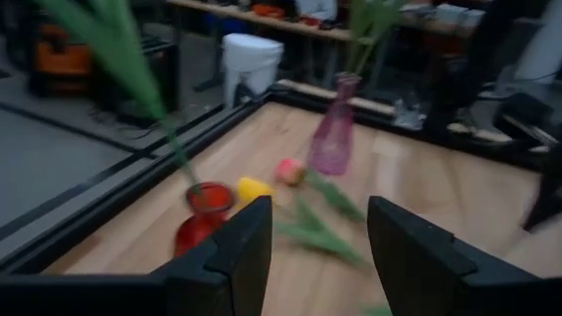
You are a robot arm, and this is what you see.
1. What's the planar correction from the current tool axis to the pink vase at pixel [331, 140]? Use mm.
43 mm to the right, 86 mm down
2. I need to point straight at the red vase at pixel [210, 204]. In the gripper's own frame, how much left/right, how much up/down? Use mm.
71 mm to the left, 55 mm down
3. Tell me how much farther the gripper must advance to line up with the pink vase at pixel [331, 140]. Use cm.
36.6 cm
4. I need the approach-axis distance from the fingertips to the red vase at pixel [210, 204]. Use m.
0.108 m
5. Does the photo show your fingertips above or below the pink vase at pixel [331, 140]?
below
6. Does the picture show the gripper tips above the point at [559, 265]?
yes
